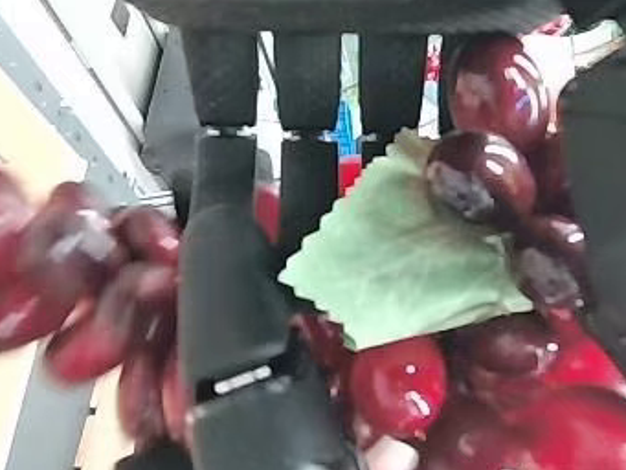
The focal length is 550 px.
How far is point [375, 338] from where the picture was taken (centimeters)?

The camera is 10.4 centimeters from point [375, 338].

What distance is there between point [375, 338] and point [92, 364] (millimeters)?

Just about 77 millimeters.

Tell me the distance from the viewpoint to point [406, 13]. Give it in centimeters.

Approximately 7.2 centimeters.

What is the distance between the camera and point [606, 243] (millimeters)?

71 millimeters or so.

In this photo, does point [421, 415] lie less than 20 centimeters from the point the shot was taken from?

Yes.

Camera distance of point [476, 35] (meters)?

Close to 0.097 meters.

